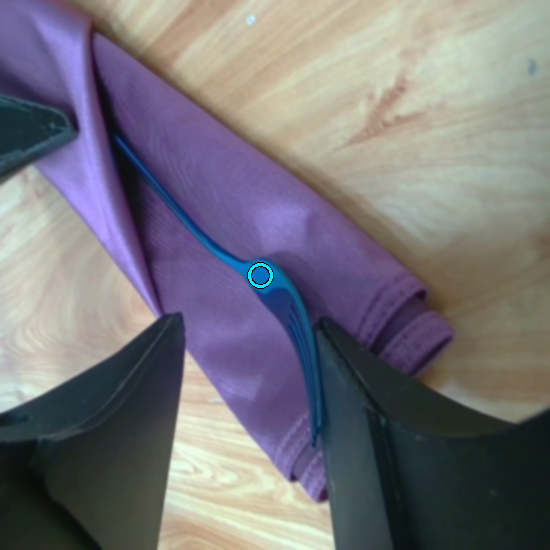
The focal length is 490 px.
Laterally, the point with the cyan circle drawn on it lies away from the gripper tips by 4 millimetres to the right.
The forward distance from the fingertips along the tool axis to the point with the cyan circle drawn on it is 22 millimetres.
